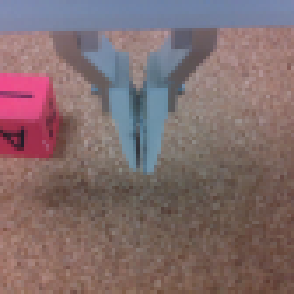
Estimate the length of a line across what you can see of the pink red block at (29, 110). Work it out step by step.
True size ≈ 4.6 cm
Endpoints: (29, 75), (29, 155)
Size in pixels = 155 − 75 = 80 px
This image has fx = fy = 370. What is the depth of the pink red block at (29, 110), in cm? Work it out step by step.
Depth = focal length × true size ÷ size in pixels = 370 × 4.6 ÷ 80 = 21.3 cm
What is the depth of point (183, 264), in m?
0.19
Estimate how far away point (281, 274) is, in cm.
18.7
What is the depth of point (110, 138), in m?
0.23
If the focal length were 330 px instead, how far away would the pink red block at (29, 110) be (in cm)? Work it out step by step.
Depth = focal length × true size ÷ size in pixels = 330 × 4.6 ÷ 80 = 19.0 cm
